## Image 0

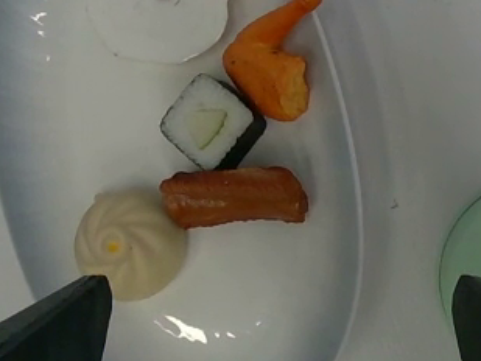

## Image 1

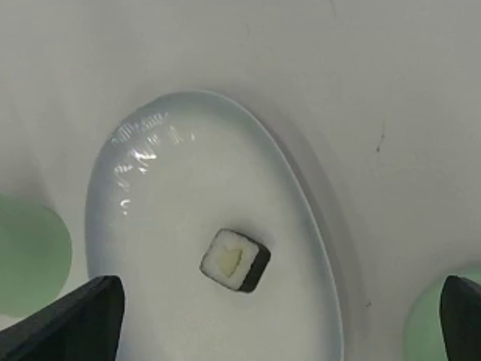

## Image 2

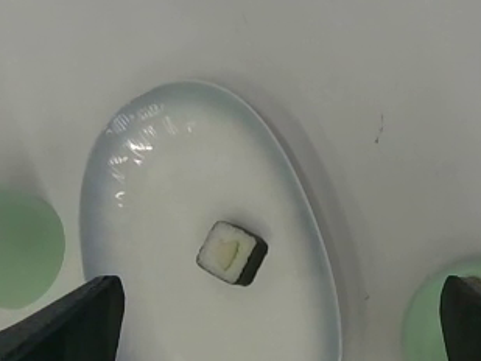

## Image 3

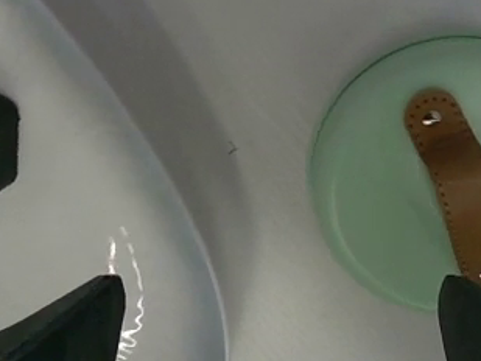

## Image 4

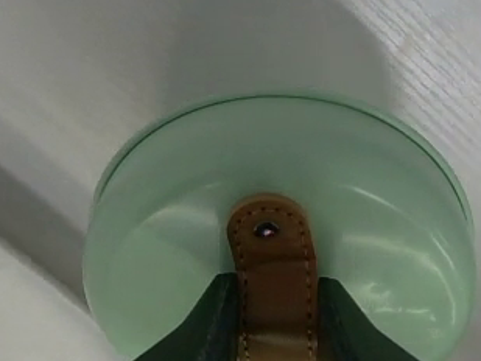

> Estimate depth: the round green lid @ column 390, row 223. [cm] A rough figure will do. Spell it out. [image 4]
fifteen centimetres
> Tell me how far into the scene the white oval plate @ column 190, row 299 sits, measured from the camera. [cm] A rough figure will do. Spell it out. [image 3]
twenty-five centimetres
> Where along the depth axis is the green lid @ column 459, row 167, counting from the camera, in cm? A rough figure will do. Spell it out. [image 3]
nineteen centimetres
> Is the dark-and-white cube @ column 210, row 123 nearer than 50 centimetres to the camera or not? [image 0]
yes
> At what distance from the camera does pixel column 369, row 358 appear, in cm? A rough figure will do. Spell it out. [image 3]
twenty-seven centimetres
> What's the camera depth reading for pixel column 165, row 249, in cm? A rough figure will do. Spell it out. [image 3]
twenty-five centimetres
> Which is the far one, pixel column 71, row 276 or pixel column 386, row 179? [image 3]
pixel column 71, row 276
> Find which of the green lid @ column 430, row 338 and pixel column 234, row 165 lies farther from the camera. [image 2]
pixel column 234, row 165
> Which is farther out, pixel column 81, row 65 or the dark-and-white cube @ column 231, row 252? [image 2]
pixel column 81, row 65
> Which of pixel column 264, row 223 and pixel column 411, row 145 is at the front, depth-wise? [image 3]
pixel column 411, row 145
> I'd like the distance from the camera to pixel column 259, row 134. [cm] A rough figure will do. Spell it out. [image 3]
twenty-four centimetres
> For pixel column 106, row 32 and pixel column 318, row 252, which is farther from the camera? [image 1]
pixel column 106, row 32
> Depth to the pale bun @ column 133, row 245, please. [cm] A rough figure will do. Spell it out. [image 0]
thirty-two centimetres
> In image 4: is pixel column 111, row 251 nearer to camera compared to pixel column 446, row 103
yes
